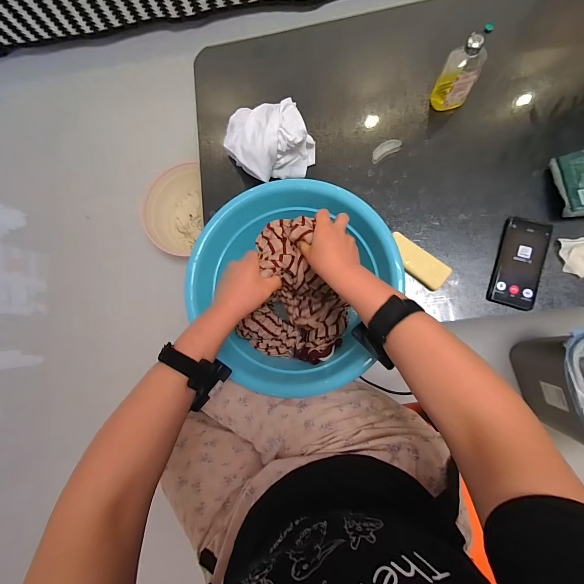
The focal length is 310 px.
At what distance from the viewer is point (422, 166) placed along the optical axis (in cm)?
62.0

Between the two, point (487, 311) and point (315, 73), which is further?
point (315, 73)

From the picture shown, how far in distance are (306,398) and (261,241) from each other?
10.32 inches

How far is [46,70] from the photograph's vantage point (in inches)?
53.89

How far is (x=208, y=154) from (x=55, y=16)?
1.135 meters

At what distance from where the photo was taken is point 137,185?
1.685 meters

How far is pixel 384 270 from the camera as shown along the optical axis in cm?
50.4

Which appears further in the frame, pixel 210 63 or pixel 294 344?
pixel 210 63

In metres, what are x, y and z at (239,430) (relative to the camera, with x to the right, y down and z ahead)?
(-0.090, 0.237, 0.527)

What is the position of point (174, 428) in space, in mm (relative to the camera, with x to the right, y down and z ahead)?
(-128, 148, 334)

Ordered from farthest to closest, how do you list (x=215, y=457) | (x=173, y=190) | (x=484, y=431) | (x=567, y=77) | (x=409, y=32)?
(x=173, y=190) > (x=409, y=32) > (x=567, y=77) > (x=215, y=457) > (x=484, y=431)

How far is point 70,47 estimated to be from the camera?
129.8 centimetres

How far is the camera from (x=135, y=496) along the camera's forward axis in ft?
0.945

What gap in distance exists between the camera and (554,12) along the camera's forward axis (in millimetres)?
637

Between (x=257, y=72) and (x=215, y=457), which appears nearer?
(x=215, y=457)

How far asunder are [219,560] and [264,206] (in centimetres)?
54.4

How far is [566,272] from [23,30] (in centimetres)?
197.4

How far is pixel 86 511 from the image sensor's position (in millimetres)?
258

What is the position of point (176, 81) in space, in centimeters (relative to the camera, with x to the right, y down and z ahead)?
(-54.7, -99.4, 145.4)

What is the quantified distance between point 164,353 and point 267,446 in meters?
0.247

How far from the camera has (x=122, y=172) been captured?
5.271ft

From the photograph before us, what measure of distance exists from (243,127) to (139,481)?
57.7cm

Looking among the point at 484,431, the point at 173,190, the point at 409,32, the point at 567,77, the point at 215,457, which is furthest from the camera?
the point at 173,190
